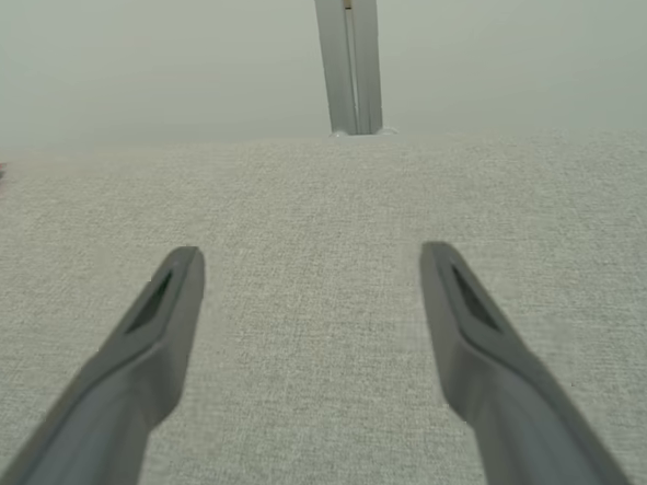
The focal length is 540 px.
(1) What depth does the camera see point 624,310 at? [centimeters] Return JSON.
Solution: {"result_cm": 25.7}
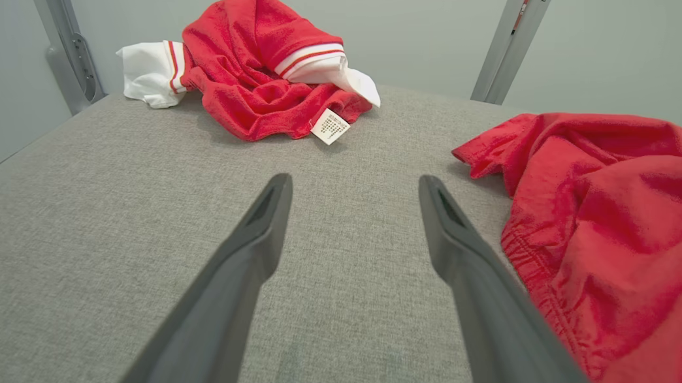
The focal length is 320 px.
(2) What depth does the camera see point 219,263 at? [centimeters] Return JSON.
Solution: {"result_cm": 7.3}
